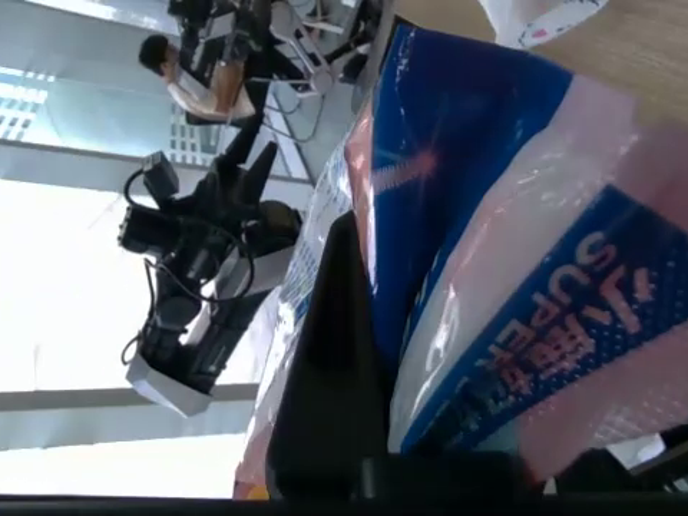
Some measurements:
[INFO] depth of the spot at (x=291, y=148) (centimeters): 349.7
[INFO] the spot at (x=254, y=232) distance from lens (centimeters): 58.9
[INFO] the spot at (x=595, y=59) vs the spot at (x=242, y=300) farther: spot at (x=242, y=300)
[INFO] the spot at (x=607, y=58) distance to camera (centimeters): 43.3
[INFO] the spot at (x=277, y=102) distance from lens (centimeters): 370.5
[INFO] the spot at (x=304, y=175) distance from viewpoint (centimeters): 325.4
